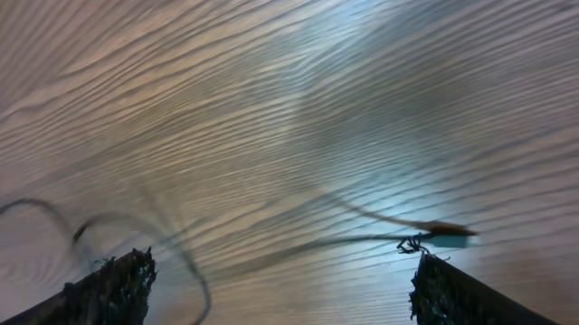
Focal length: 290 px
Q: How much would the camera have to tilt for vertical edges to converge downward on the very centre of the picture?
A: roughly 29 degrees
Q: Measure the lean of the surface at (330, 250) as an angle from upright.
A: roughly 90 degrees
